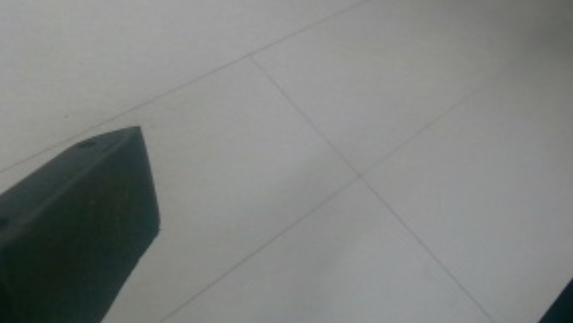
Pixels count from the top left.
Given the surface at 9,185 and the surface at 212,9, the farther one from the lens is the surface at 212,9.
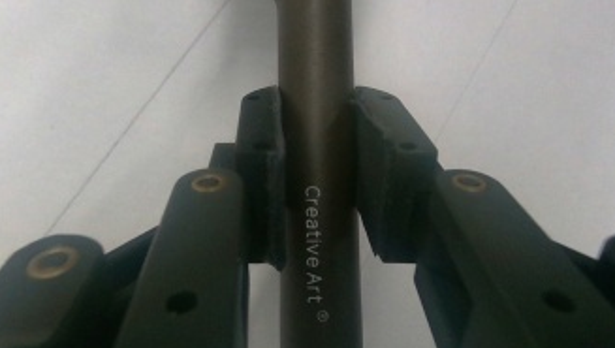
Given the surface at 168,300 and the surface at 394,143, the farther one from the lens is the surface at 394,143.
